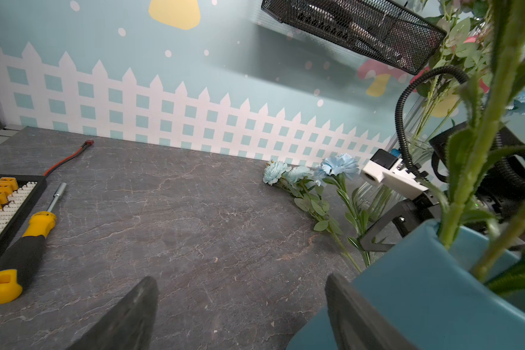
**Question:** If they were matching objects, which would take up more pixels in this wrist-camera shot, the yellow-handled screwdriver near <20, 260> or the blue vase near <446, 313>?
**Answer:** the blue vase

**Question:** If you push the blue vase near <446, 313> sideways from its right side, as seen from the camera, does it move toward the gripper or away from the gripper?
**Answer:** toward the gripper

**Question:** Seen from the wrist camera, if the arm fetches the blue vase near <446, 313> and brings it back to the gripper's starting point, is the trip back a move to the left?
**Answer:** yes

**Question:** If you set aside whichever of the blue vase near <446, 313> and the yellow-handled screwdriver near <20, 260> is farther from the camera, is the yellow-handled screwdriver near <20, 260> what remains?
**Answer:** no

